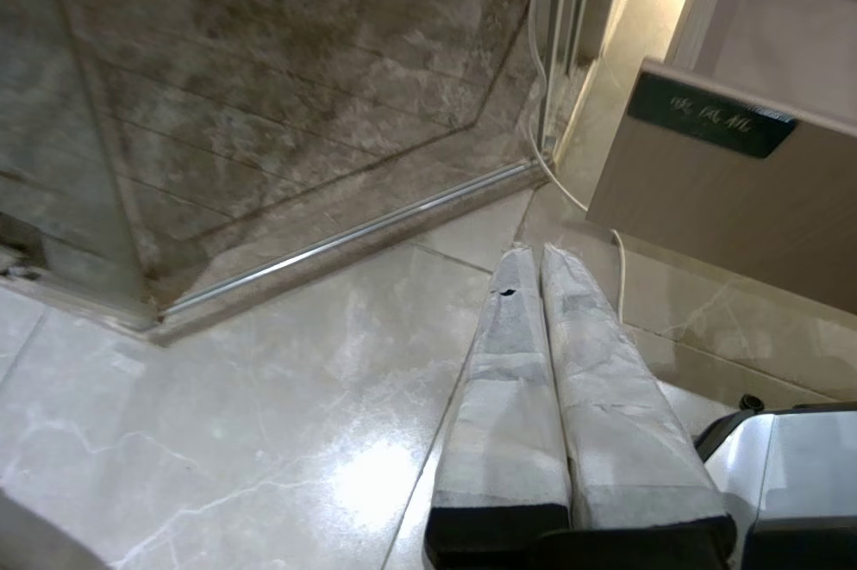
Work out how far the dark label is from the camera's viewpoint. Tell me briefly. Estimated at 34.8 cm.
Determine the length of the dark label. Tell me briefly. It comes to about 9.8 cm.
